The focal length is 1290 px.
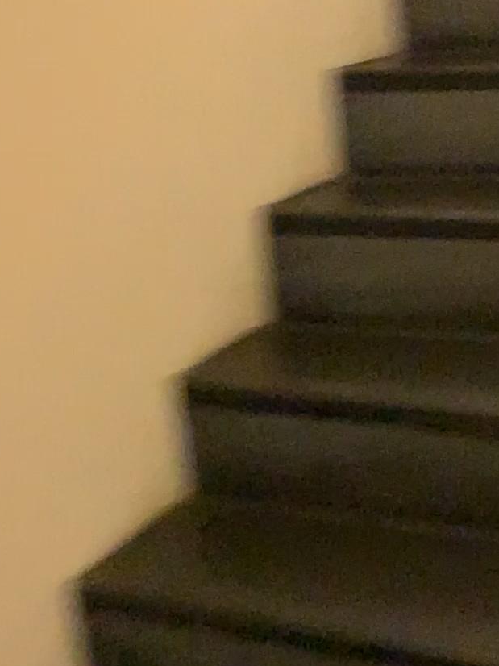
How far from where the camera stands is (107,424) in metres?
1.57

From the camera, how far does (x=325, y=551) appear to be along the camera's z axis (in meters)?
1.58

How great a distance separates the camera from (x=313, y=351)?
1852 mm

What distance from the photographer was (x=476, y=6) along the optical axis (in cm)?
220

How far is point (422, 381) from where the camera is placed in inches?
65.2

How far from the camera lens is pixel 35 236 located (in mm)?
1426

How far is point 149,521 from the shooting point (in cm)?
166

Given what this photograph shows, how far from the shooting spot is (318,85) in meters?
2.00

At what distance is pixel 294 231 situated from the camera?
1.90 metres
